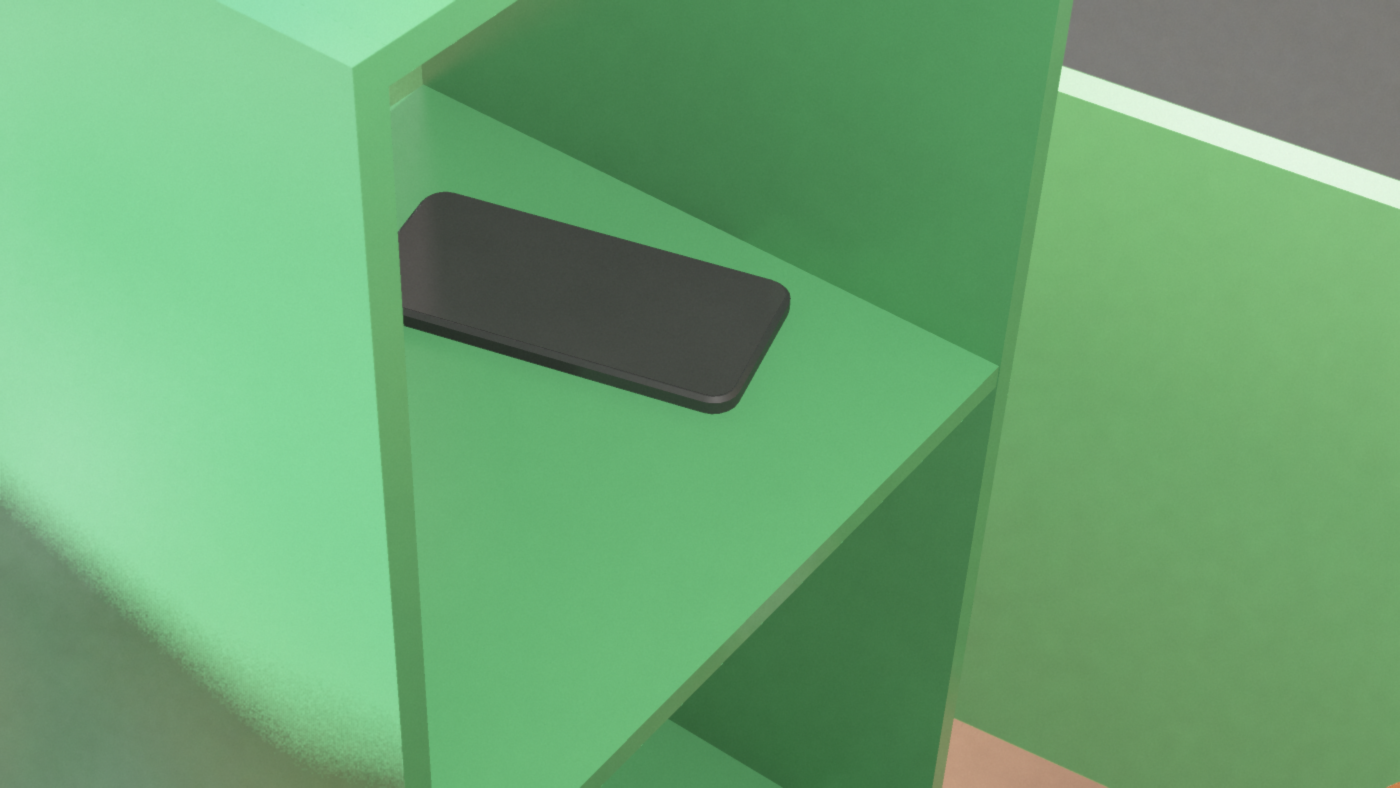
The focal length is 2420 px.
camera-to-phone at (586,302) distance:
33 inches
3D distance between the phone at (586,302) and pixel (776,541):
5 inches
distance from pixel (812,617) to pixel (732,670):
3 inches
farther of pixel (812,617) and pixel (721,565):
pixel (812,617)
